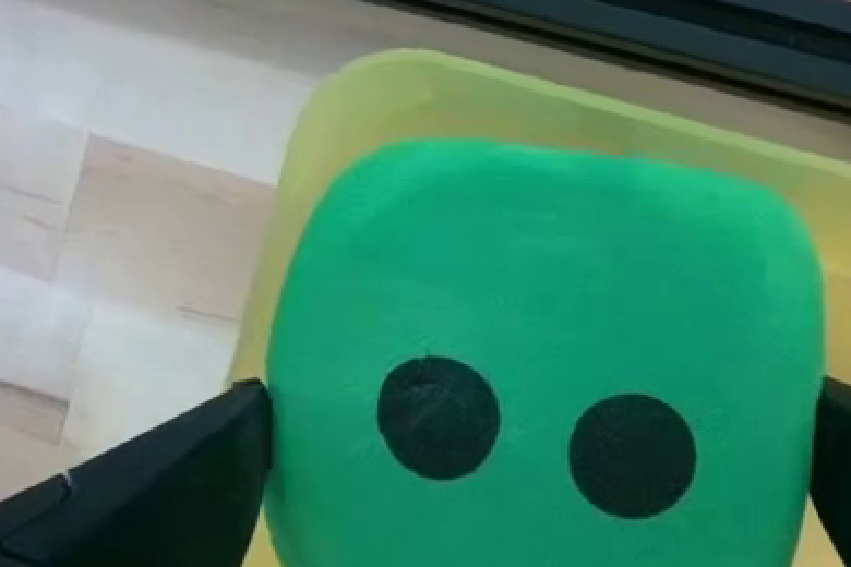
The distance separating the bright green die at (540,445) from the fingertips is 1.2 centimeters.
